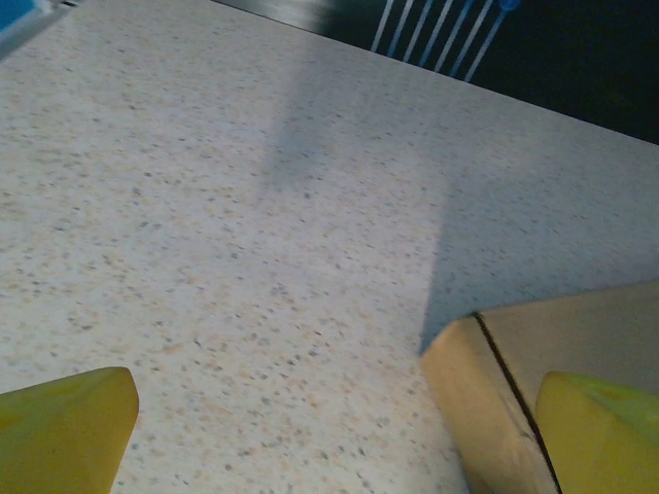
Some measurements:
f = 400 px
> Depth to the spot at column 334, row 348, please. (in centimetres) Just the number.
20.5
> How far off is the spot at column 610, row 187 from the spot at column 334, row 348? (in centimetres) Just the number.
34.4
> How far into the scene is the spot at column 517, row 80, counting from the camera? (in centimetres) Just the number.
44.3
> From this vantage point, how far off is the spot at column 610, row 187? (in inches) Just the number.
15.2
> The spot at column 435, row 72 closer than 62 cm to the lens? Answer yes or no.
Yes.
